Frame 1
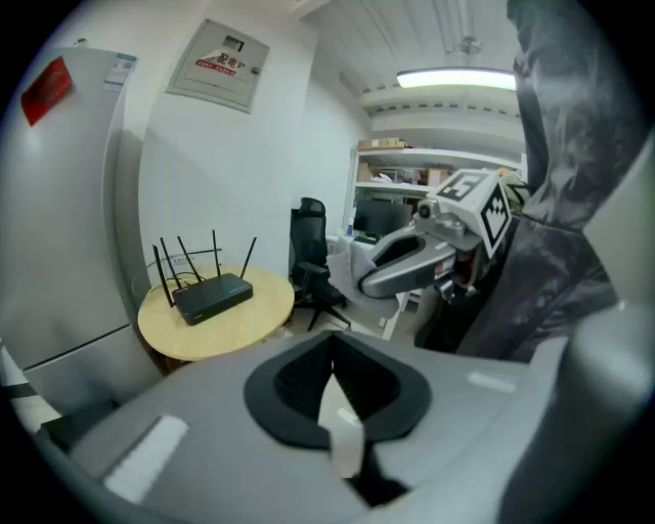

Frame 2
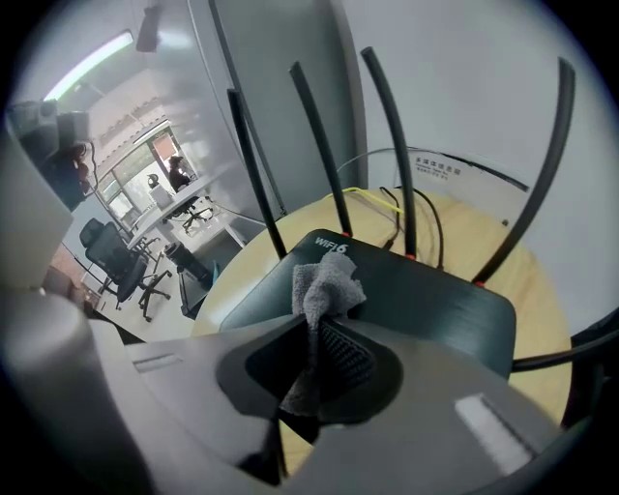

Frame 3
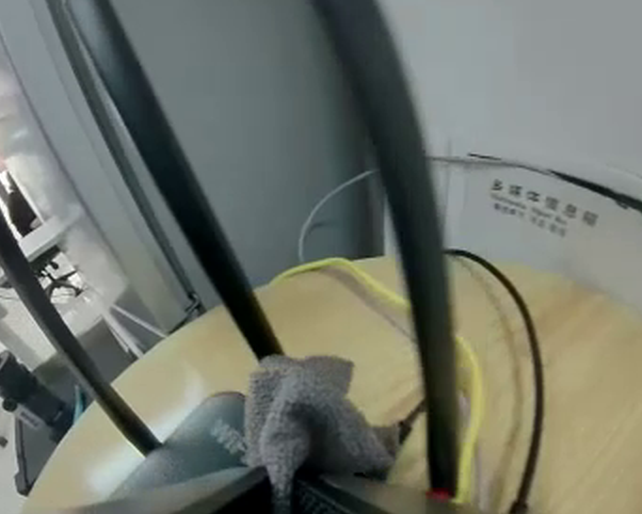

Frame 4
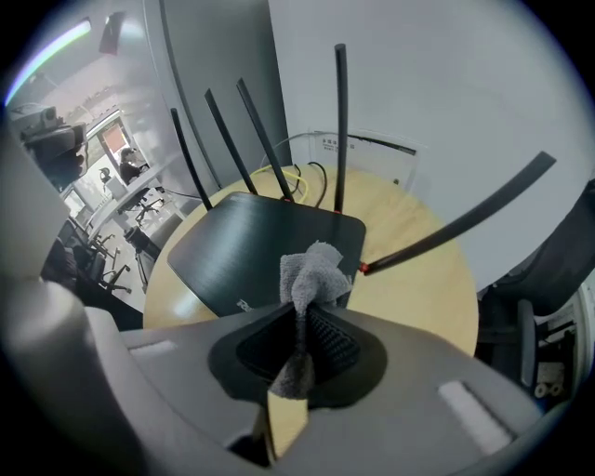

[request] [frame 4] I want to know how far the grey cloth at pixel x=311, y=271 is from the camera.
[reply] 4.2 in
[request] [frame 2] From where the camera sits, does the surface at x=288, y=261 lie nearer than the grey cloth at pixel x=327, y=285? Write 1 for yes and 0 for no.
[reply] 0
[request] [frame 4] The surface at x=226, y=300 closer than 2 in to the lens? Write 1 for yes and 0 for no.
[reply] 0
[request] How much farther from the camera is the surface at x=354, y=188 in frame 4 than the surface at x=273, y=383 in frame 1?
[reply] 9.8 in
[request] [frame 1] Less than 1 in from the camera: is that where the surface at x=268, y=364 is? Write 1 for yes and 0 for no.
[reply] 0
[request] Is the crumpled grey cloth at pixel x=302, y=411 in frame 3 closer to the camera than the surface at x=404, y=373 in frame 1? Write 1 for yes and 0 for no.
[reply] 0
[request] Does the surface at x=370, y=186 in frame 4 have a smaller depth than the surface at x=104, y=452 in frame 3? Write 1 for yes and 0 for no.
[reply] 0
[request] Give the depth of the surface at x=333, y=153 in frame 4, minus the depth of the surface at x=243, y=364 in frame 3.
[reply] 7.2 in
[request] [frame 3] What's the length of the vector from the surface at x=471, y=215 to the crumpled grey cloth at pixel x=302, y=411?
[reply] 12.1 in
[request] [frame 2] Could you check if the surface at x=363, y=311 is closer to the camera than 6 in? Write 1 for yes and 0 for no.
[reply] 1
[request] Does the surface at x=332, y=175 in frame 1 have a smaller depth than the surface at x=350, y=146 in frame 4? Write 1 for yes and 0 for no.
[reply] 0
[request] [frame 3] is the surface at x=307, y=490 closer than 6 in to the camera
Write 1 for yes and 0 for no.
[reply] 1
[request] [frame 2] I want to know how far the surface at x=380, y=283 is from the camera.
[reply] 4.8 in
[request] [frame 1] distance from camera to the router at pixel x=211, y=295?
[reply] 16.2 in
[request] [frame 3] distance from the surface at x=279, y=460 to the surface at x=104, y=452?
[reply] 6.7 in
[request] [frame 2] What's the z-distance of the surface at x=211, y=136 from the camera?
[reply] 9.8 in
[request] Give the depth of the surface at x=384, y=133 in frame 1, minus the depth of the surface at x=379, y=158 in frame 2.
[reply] 57.3 in
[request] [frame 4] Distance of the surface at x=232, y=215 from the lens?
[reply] 8.1 in
